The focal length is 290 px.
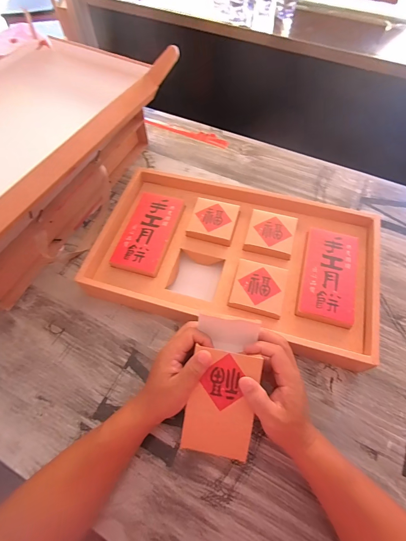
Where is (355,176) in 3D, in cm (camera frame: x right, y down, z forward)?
(35.3, -21.7, 66.5)

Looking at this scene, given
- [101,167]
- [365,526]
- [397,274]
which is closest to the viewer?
[365,526]

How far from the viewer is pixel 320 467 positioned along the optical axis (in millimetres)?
344

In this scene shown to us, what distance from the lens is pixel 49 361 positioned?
473 mm

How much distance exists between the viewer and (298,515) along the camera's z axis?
1.230ft

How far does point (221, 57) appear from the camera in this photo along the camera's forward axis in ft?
3.19

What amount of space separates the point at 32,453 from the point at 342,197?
0.73m

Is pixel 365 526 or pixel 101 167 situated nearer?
pixel 365 526

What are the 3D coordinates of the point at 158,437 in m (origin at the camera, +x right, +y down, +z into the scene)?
(-0.064, 0.243, 0.419)

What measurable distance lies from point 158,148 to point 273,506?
29.03 inches

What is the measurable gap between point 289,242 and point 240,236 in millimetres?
89

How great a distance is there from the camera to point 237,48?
3.086 feet

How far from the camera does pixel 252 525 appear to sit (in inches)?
14.60

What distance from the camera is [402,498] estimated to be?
0.38 metres

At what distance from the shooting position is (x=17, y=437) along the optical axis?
1.400 feet

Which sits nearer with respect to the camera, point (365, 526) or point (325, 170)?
point (365, 526)

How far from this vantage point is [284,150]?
2.328 ft

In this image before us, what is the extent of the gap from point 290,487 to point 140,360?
0.28 meters

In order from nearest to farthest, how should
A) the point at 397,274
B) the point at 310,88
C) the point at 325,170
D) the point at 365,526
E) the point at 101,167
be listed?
the point at 365,526
the point at 397,274
the point at 101,167
the point at 325,170
the point at 310,88

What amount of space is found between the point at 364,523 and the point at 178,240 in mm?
462

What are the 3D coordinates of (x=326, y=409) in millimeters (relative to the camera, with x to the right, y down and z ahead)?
(187, 209, 434)

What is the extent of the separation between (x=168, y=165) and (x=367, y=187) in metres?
0.46

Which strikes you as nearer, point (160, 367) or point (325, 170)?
point (160, 367)
